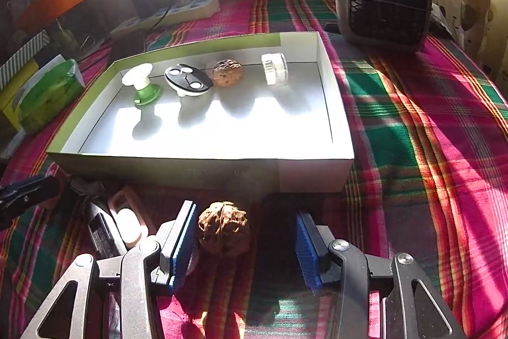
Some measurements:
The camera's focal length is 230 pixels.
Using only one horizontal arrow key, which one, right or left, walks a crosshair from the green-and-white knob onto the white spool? Right.
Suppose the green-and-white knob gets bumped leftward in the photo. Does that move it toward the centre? No.
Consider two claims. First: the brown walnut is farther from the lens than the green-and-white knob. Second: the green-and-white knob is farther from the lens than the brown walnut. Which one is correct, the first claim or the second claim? The second claim.
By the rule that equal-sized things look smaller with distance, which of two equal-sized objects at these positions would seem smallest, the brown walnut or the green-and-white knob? The green-and-white knob.
